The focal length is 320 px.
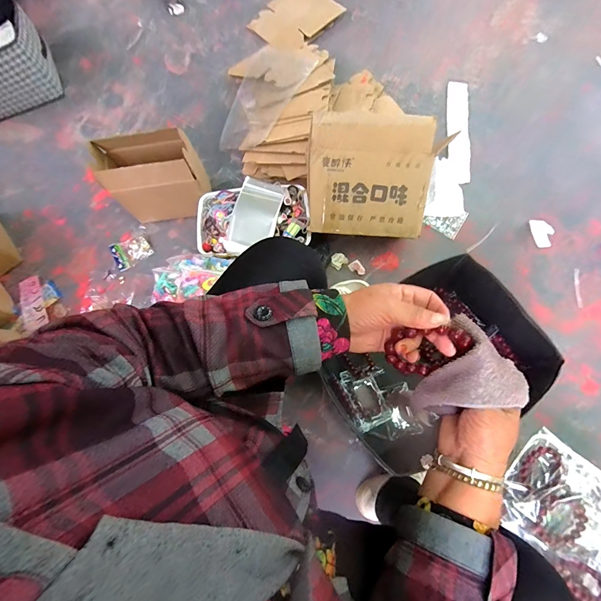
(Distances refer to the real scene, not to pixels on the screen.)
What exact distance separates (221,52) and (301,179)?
2.134 feet

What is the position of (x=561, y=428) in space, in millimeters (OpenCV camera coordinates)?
(618, 303, 758)

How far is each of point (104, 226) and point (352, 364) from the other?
86.5 centimetres

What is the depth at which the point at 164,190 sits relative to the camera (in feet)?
2.822

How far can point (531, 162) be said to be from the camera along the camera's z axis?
995 mm

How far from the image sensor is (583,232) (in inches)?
35.31

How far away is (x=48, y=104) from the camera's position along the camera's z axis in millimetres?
1133

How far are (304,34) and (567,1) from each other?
38.37 inches

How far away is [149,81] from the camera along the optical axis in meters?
1.120

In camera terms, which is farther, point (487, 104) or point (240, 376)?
point (487, 104)

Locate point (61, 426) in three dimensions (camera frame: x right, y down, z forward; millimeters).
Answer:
(-142, 75, 190)

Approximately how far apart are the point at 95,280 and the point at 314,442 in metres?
0.775

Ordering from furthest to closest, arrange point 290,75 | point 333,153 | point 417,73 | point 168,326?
point 417,73
point 290,75
point 333,153
point 168,326

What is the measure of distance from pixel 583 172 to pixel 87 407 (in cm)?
134.7

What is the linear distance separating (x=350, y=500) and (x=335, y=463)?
0.081m

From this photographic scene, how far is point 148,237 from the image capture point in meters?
0.952

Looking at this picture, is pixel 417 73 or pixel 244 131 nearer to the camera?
pixel 244 131

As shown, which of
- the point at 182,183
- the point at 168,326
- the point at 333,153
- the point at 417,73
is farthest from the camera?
the point at 417,73

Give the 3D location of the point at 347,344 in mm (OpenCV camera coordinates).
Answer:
(50, 47, 337)

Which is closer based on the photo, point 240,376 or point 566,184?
point 240,376

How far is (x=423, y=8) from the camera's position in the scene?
1.196m

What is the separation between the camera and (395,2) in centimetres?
121.7

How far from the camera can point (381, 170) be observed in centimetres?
74.0
